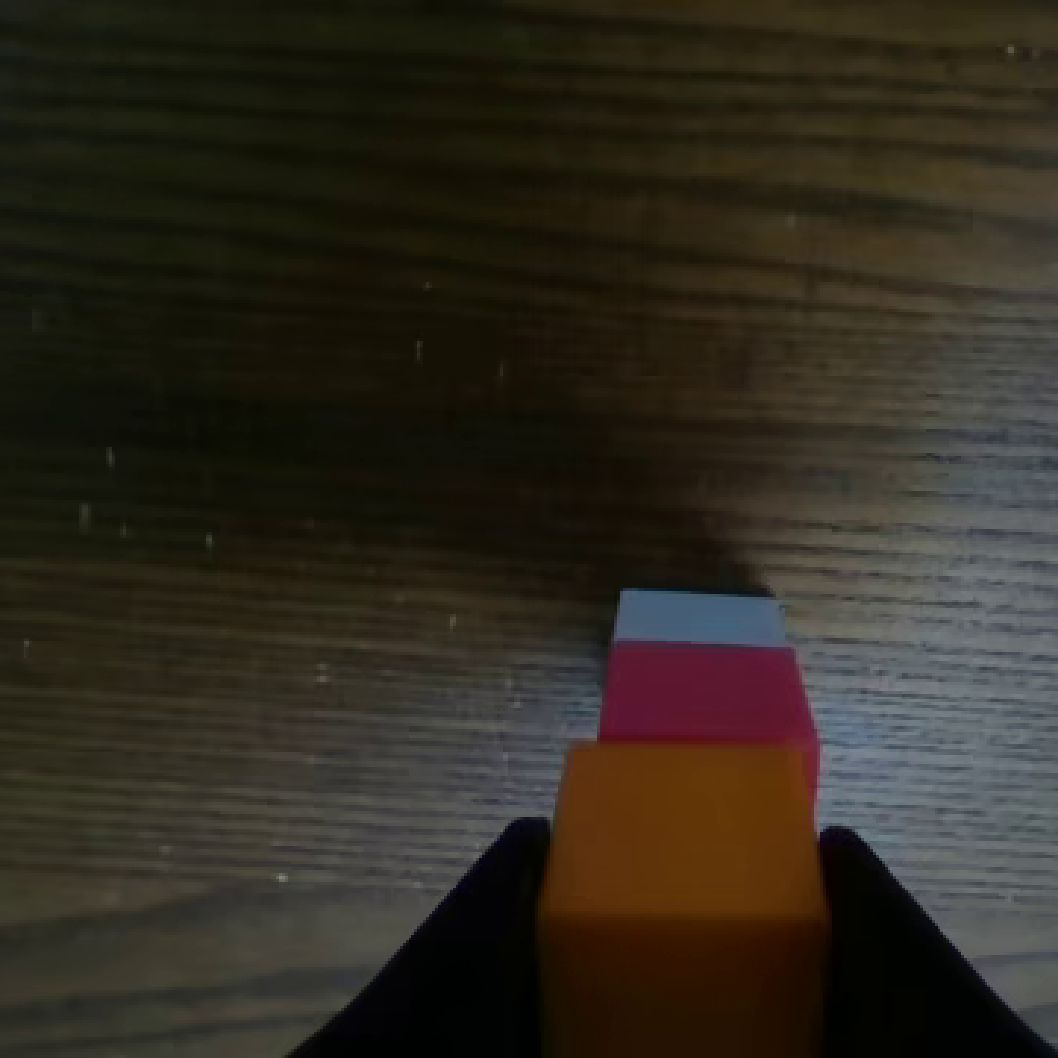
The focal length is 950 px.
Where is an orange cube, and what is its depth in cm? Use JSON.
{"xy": [680, 924], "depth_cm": 8.0}
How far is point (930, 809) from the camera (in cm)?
16.9
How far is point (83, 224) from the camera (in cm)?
14.4
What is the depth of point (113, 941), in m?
0.177
